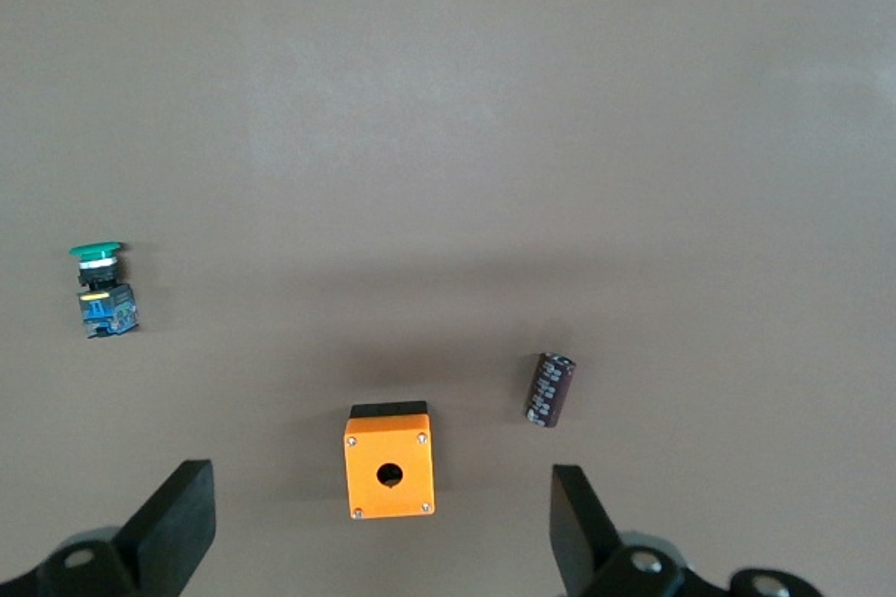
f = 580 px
**Question:** Could you work out the full three-part move from my fingertips to the green cap @ x=97, y=251? I need it in cm. Positive means right and up and forward.
**Answer:** (-26.4, 3.7, 32.8)

**Question:** Say whether the orange box @ x=387, y=441 is less than 73 cm from the pincer tips. True or false?
**Answer:** true

